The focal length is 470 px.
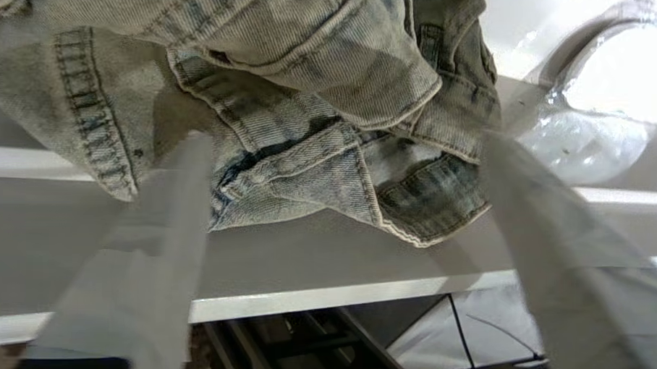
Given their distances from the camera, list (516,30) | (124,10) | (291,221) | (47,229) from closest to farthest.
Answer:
(124,10), (47,229), (291,221), (516,30)

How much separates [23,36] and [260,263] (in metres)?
0.118

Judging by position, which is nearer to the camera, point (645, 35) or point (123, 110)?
point (123, 110)

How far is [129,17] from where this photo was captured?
129 mm

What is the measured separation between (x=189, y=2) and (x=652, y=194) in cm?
44.6

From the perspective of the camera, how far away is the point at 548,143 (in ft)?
1.319

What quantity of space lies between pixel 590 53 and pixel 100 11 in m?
0.465

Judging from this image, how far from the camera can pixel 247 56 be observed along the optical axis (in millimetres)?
143

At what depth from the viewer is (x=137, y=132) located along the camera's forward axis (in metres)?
0.169

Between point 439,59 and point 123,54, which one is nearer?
point 123,54

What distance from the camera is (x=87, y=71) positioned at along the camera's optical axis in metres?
0.159

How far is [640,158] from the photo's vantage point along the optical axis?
473 mm

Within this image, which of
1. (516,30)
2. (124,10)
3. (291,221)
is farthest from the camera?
(516,30)

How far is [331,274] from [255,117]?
82mm

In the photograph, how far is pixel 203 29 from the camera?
0.432 ft

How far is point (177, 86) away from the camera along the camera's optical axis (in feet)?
0.569

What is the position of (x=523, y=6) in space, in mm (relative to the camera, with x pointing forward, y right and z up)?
(425, 174, 161)

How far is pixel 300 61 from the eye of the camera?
145 mm

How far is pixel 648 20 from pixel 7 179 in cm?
53.8

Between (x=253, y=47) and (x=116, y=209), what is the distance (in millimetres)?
90

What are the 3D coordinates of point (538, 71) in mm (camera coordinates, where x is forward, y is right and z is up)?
(495, 218, 118)

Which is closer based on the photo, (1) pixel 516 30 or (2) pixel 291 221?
(2) pixel 291 221

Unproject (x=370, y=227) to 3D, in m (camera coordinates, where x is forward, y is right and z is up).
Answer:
(0.241, 0.021, -0.022)
